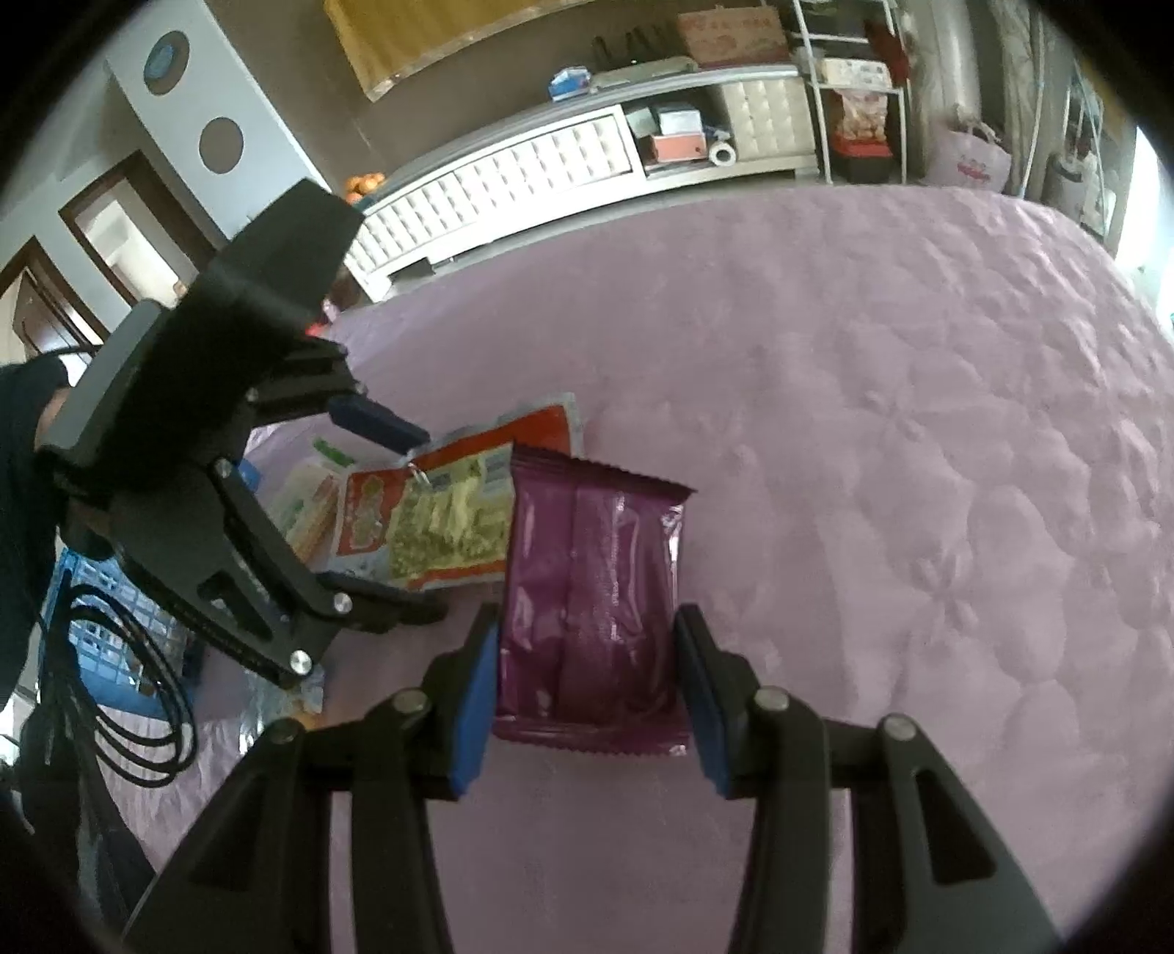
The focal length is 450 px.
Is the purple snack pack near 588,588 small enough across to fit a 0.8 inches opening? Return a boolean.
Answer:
false
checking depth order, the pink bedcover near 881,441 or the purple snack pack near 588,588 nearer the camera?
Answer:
the purple snack pack
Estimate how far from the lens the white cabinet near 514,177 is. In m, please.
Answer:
1.102 meters
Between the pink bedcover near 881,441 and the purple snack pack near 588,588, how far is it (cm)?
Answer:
12.4 centimeters
